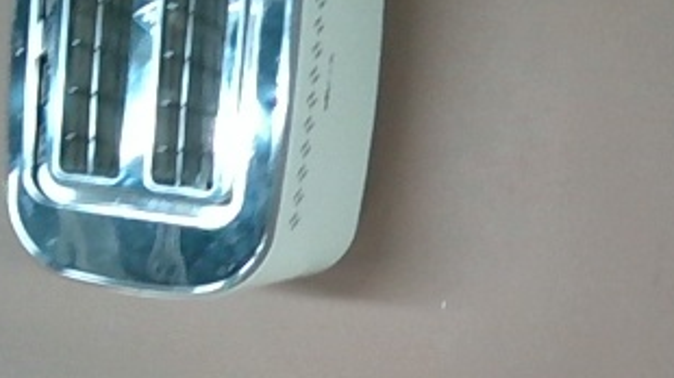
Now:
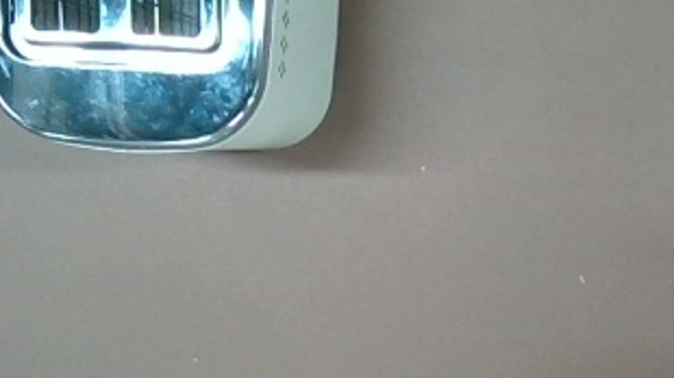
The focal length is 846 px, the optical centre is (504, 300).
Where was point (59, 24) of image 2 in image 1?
[88, 165]
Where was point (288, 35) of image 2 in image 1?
[304, 187]
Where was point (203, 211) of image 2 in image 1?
[226, 328]
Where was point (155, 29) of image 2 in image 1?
[176, 175]
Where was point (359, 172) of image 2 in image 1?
[380, 304]
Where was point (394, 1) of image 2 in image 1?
[428, 139]
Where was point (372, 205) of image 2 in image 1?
[391, 337]
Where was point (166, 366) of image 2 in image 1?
out of view
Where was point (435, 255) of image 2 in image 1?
out of view
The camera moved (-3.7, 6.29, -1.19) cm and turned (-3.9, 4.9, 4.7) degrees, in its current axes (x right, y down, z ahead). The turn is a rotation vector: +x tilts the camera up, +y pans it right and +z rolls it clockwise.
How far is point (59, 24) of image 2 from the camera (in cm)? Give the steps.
In image 1: (88, 165)
Lens distortion: small
Without the rotation = (88, 165) rotated by (3.9, -4.9, -4.7) degrees = (-25, 137)
Shift in y = 137 - 24 = 113 px
Pixels from centre = 137 - 300 = -163 px
Depth = (focal length × move down - pixels from centre × move ahead) / shift = (846 × 6.29 - (-163) × (-1.19)) / 113 = (5321.34 - 193.97) / 113 = 5127.37 / 113 = 45.4 cm
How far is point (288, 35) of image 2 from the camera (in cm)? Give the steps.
In image 1: (304, 187)
Lens distortion: small
Without the rotation = (304, 187) rotated by (3.9, -4.9, -4.7) degrees = (212, 145)
Shift in y = 145 - 35 = 110 px
Pixels from centre = 145 - 300 = -155 px
Depth = (focal length × move down - pixels from centre × move ahead) / shift = (846 × 6.29 - (-155) × (-1.19)) / 110 = (5321.34 - 184.45) / 110 = 5136.89 / 110 = 46.7 cm
